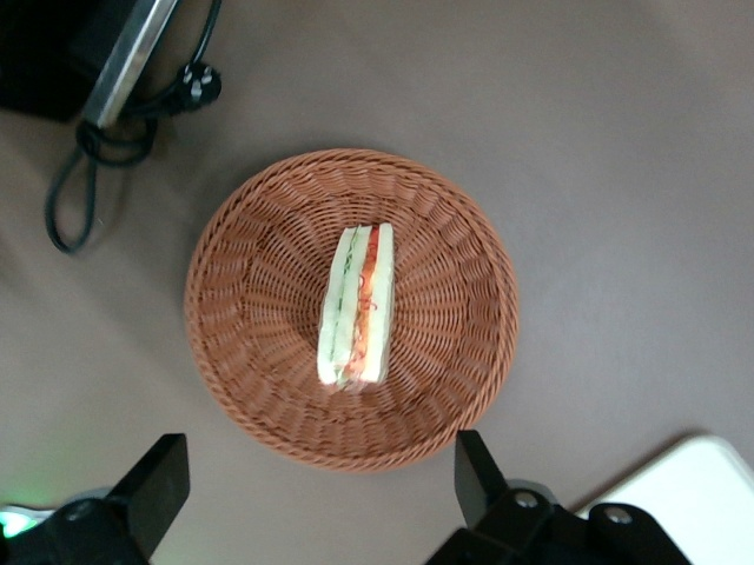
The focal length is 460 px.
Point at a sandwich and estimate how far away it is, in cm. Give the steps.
Location: (355, 306)
Opposite edges: (322, 302), (393, 308)
Size in the image = √((393 − 322)² + (308 − 302)²) = 71 px
Actual size ≈ 5.7 cm
Depth = focal length × actual size ÷ size in the image = 460 × 5.7 ÷ 71 = 36.9 cm
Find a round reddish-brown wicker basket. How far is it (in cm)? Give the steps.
Location: (253, 389)
Opposite edges: (185, 310), (517, 310)
Size in the image = 517 − 185 = 332 px
Actual size ≈ 29.1 cm
Depth = focal length × actual size ÷ size in the image = 460 × 29.1 ÷ 332 = 40.3 cm
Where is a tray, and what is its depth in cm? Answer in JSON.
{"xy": [708, 478], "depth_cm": 47.7}
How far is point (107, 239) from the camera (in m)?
0.447
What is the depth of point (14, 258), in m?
0.453
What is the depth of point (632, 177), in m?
0.422
